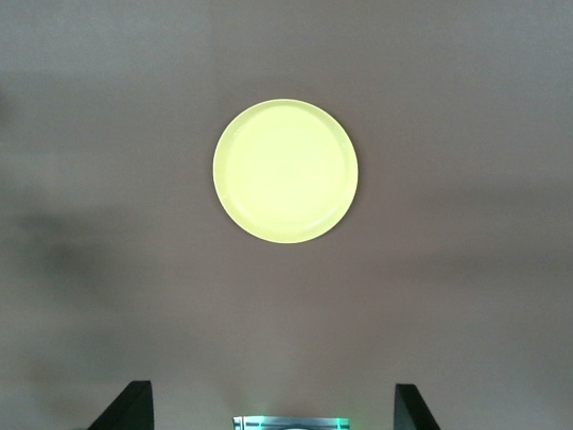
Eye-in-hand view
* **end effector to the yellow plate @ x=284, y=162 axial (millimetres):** 387
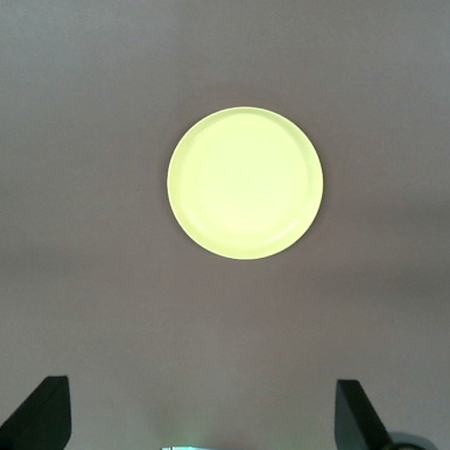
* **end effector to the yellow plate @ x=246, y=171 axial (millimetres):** 397
